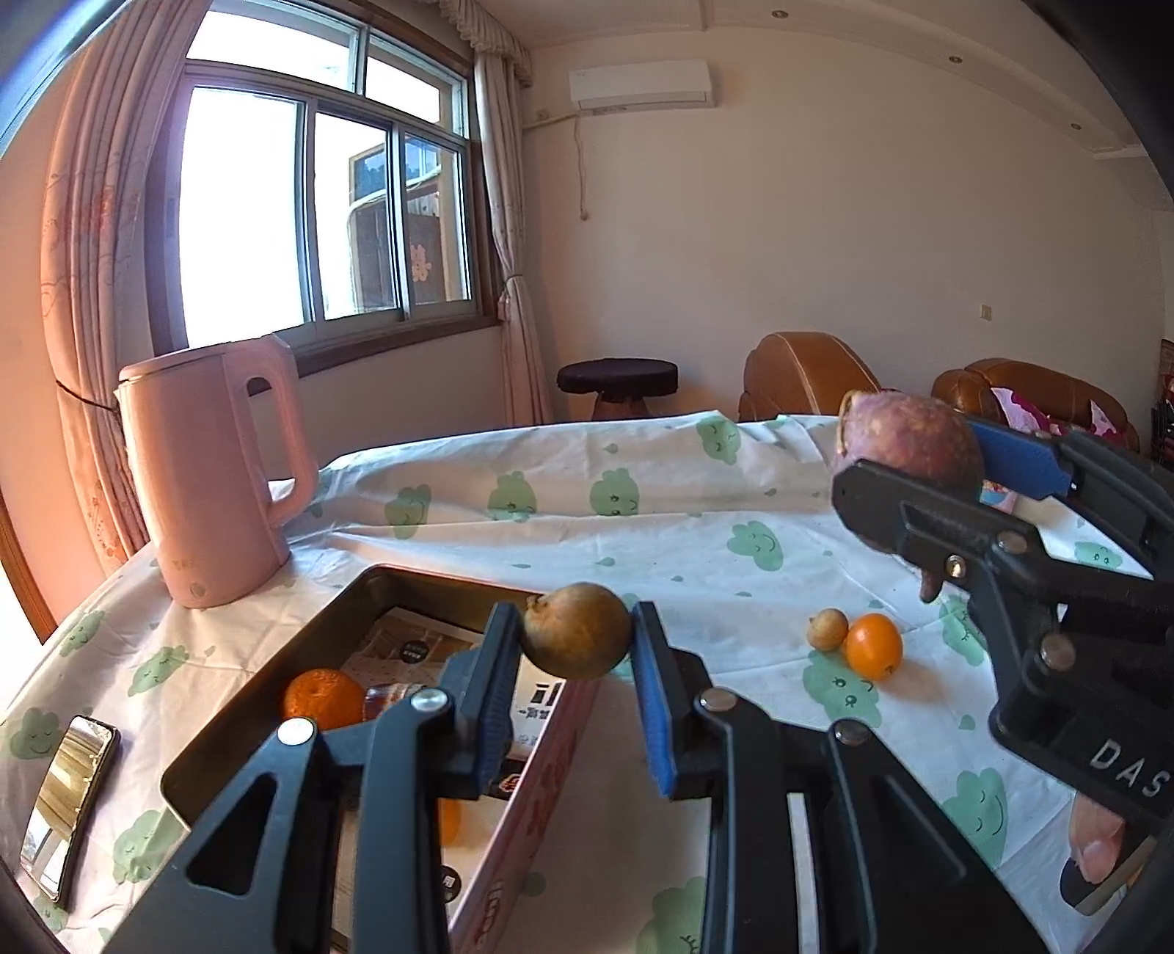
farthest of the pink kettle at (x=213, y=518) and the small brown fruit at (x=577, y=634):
The pink kettle
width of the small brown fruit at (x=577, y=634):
2.6cm
